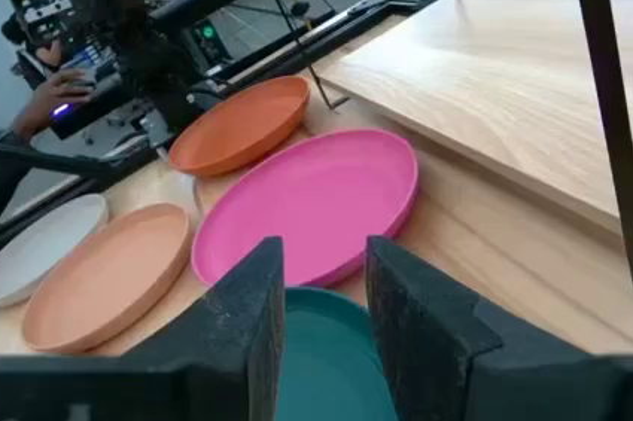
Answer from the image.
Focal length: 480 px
Is the fingertip distance to the dark teal plate at x=323, y=345 shorter than 50 cm?
A. Yes
B. No
A
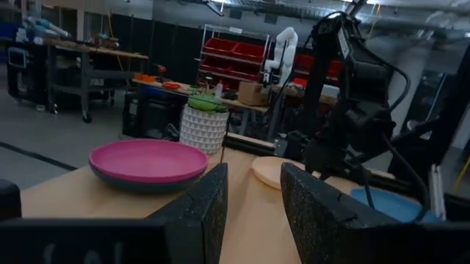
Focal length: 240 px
Is the fingertip distance to the dark plate at x=139, y=186 shorter than 20 cm?
A. Yes
B. No
B
